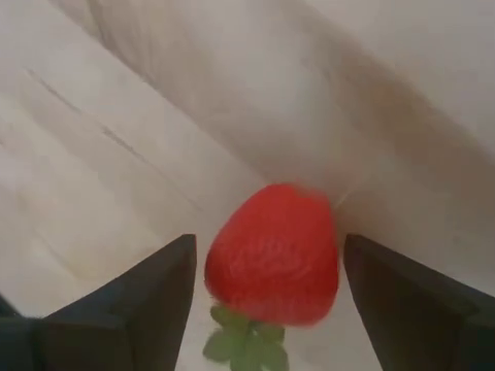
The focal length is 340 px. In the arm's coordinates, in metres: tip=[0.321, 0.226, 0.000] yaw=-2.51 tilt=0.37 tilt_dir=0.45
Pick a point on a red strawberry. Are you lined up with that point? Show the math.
Red strawberry: pixel (272, 253)
Going straight down, the gripper lands at: (275, 244)
Gap right in the picture ≈ 0.002 m
Gap up in the picture ≈ 0.005 m (measured in the arm's xy plane; from this camera angle, the point appears below the landing spot)
Picture right, in the arm's axes = (cos(yaw), sin(yaw)) = (cos(-2.51), sin(-2.51)) = (-0.807, -0.590)
Picture up, in the arm's axes = (-sin(yaw), cos(yaw)) = (0.590, -0.807)
Move = gap right × picture right + gap up × picture up = 0.002 × (-0.807, -0.590) + 0.005 × (0.590, -0.807) = (0.001, -0.005) m
New position = tip + move = (0.321, 0.226) + (0.001, -0.005) = (0.322, 0.221) m
Length of the move = √(0.001² + (-0.005)²) = 0.005 m
Lined up (within 0.02 m)? 0.005 < 0.02, so yes
